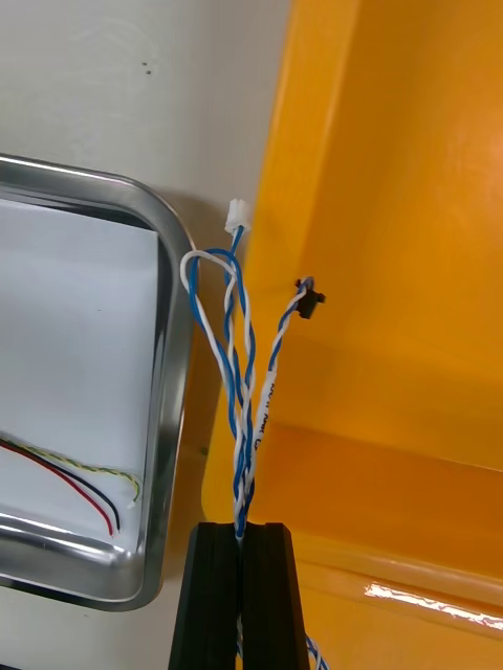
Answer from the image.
Pixel column 36, row 264 is farther from the camera than pixel column 378, row 141 by four centimetres.
The range from the camera to pixel column 321, row 645 is twenty-nine centimetres.
The distance from the camera to pixel column 299, row 19 comes out to ten centimetres.
The distance of pixel column 371, row 285 from pixel column 210, row 232 is about eight centimetres.
Between pixel column 31, row 467 and pixel column 210, row 232, the one that comes first in depth is pixel column 210, row 232.
The image puts pixel column 371, row 285 at a depth of nineteen centimetres.
The actual distance between pixel column 321, row 645 and pixel column 378, row 141 is close to thirty-two centimetres.
